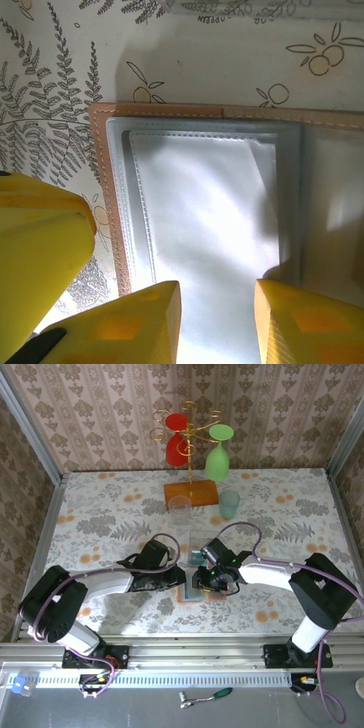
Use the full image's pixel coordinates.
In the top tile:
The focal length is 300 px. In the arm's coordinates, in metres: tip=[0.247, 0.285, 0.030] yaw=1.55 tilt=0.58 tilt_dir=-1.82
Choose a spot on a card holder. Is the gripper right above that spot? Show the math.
Card holder: at (196, 227)
Where the gripper would land: (236, 275)
Offset right in the image ≈ -0.014 m
Offset up in the image ≈ 0.015 m
Image right, in the arm's axes = (cos(yaw), sin(yaw)) = (cos(1.55), sin(1.55)) = (0.021, 1.000)
Image up, in the arm's axes = (-sin(yaw), cos(yaw)) = (-1.000, 0.021)
Move = offset right × image right + offset up × image up = -0.014 × (0.021, 1.000) + 0.015 × (-1.000, 0.021) = (-0.015, -0.014) m
Target = tip + move = (0.247, 0.285) + (-0.015, -0.014) = (0.232, 0.271) m
Length of the move = √((-0.015)² + (-0.014)²) = 0.021 m
Lined up (within 0.02 m)? 0.021 ≥ 0.02, so no
